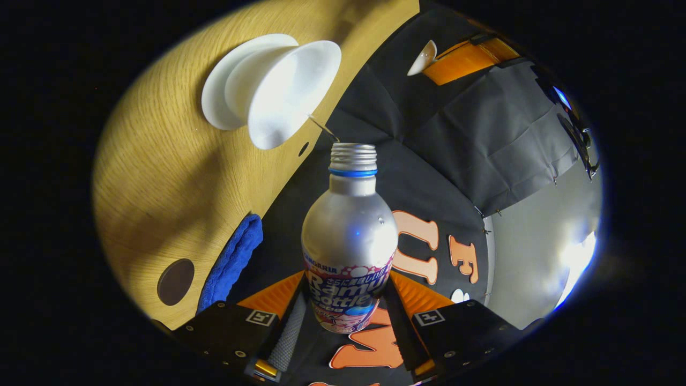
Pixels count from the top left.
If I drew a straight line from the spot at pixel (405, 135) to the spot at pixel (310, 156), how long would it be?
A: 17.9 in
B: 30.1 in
A: 17.9 in
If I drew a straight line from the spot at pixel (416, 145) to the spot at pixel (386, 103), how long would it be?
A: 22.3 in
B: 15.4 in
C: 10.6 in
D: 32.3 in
C: 10.6 in
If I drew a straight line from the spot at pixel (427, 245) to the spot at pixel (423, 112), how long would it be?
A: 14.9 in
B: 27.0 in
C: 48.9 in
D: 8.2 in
B: 27.0 in
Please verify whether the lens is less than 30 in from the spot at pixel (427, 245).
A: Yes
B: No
A: Yes
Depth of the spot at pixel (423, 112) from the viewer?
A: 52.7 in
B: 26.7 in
B: 26.7 in
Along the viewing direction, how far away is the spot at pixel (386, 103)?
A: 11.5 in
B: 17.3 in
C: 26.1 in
C: 26.1 in
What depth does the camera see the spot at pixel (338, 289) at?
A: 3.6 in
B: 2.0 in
A: 3.6 in
